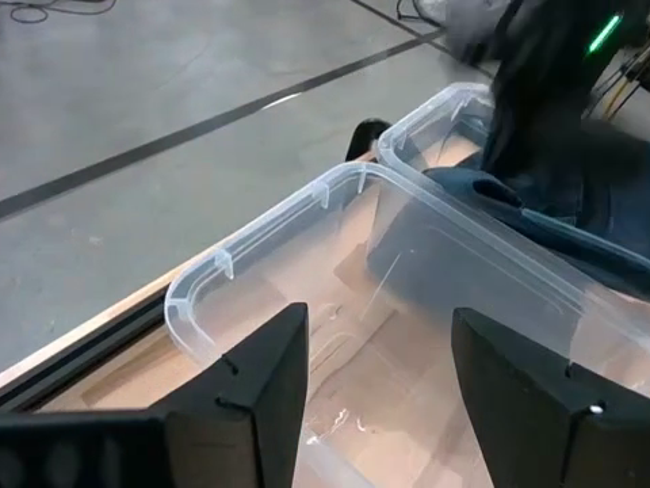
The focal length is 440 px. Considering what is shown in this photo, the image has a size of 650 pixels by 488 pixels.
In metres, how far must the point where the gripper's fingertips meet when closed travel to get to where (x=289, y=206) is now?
0.19

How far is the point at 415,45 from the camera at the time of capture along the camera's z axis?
112.21 inches

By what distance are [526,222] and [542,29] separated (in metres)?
0.12

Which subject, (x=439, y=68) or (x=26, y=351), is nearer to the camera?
(x=26, y=351)

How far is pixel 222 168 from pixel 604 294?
1.68 metres

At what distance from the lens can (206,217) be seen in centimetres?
161.8

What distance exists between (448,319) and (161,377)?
0.26 meters

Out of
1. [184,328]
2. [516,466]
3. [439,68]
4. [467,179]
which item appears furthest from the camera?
[439,68]

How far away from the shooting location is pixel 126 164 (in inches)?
68.48

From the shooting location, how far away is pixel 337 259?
0.45 m

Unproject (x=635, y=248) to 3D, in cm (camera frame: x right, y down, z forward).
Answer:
(23.0, 0.3, 31.0)

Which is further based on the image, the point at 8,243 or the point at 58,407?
the point at 8,243

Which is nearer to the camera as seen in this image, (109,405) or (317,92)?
(109,405)

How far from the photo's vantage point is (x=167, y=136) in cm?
188.5

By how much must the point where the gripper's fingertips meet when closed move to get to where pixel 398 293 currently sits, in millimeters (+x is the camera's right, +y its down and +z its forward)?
(58, 29, 324)

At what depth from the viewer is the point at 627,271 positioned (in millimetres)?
274

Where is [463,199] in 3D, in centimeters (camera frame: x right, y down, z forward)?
(9.9, -3.1, 30.8)

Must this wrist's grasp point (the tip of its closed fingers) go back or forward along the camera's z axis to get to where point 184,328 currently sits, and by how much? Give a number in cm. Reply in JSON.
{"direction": "forward", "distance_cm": 10.8}

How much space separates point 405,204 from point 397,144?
0.175ft

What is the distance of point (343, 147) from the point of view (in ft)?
6.66

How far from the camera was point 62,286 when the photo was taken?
53.54 inches

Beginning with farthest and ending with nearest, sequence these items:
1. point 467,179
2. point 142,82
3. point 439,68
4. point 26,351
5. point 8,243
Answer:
point 439,68, point 142,82, point 8,243, point 26,351, point 467,179

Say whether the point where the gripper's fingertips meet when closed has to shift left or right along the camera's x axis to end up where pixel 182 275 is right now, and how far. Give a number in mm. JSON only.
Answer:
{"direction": "left", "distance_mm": 91}

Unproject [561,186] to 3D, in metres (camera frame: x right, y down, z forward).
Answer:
(0.195, -0.047, 0.351)

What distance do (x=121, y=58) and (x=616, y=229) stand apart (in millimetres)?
2418

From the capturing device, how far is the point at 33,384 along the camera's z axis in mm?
318

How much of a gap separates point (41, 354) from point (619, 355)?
40.6 cm
